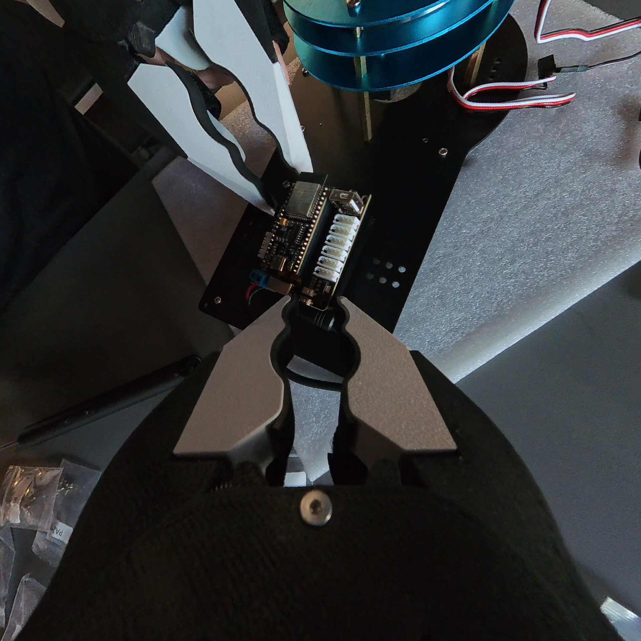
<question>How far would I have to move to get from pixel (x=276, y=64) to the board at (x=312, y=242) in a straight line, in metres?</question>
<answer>~0.090 metres</answer>
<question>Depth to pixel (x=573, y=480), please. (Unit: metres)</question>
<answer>~0.127 metres</answer>
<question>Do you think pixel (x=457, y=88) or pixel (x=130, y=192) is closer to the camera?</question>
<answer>pixel (x=457, y=88)</answer>
